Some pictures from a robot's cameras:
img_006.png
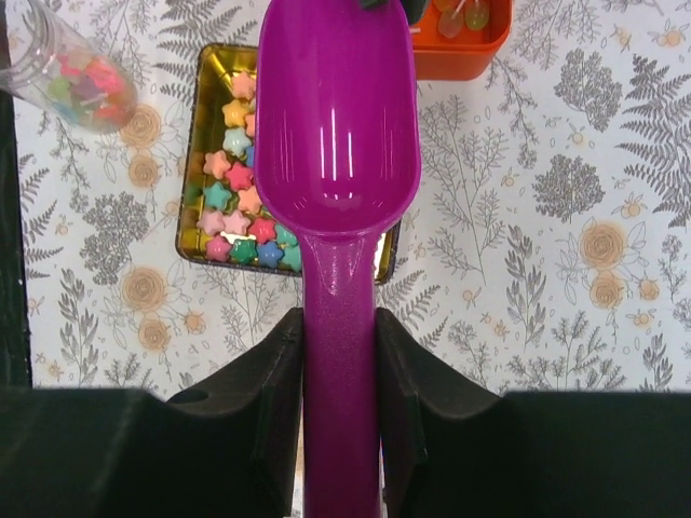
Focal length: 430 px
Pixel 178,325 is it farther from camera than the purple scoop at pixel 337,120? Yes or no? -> yes
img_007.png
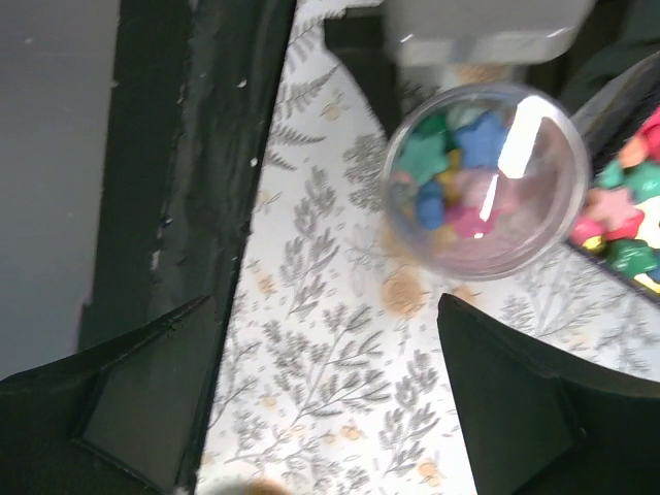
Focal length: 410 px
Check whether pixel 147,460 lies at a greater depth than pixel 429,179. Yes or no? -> no
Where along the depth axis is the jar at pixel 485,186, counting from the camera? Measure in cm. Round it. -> 17
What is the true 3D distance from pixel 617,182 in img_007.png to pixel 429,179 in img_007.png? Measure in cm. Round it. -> 11
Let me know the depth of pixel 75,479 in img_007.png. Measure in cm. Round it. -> 7
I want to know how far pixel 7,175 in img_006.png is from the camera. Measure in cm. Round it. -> 38
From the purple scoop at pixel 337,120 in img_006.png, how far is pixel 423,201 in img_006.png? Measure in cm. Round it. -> 22
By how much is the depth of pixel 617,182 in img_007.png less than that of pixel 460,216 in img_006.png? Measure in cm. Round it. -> 17
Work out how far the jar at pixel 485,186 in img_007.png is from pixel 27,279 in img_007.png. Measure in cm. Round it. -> 38
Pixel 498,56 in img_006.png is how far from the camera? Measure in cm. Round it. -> 37
